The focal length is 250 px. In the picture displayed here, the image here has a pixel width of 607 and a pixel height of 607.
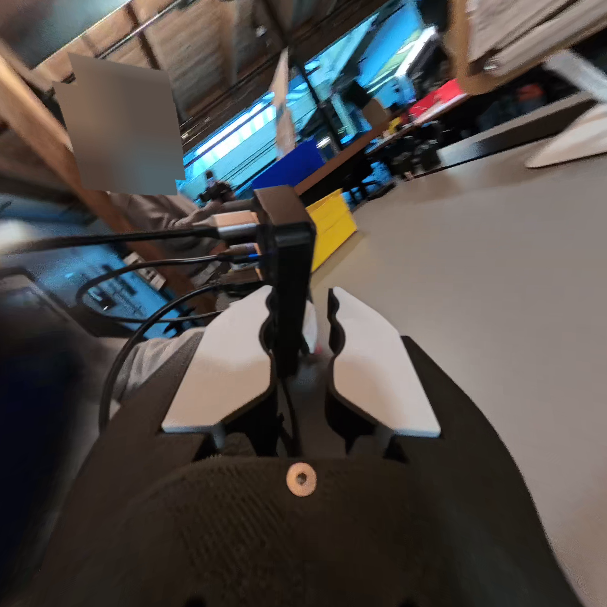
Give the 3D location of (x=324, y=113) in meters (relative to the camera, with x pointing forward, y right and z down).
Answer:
(1.545, 0.128, -1.153)

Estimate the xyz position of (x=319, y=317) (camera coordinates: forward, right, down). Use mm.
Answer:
(388, 24, 21)

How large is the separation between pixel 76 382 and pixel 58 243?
204 mm

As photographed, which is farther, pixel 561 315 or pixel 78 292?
pixel 78 292

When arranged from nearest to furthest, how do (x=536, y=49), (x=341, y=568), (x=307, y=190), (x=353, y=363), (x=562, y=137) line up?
(x=341, y=568)
(x=353, y=363)
(x=536, y=49)
(x=562, y=137)
(x=307, y=190)

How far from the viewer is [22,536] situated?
0.180 meters

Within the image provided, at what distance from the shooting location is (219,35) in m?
4.141

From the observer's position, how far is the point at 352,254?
51.5cm

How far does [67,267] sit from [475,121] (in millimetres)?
5671

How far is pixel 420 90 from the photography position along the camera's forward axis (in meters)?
2.429

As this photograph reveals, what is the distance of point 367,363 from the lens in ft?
0.273

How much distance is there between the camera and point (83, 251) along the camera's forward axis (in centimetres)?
475.2

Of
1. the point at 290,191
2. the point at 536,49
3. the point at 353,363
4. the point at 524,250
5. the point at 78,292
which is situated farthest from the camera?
the point at 78,292

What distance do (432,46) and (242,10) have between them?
4.025 m

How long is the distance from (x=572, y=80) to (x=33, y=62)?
8.702 ft

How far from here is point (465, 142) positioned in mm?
661

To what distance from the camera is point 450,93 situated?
1.861 metres

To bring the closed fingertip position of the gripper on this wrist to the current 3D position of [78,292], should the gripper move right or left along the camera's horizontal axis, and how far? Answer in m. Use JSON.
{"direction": "left", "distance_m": 3.581}

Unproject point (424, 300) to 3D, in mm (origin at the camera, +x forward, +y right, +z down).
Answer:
(270, 128, -4)

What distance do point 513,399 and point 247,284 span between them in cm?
20.3

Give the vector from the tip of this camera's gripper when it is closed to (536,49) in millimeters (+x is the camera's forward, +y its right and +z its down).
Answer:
(113, 236, -251)

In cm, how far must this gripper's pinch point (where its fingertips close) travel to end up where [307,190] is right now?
80.3

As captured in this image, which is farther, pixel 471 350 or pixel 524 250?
pixel 524 250

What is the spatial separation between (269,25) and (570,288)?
22.030 ft

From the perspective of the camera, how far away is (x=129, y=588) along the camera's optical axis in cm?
3.8

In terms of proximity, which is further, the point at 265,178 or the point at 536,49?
the point at 265,178

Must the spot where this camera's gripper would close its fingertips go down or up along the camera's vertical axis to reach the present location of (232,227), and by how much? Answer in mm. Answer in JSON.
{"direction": "up", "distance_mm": 43}
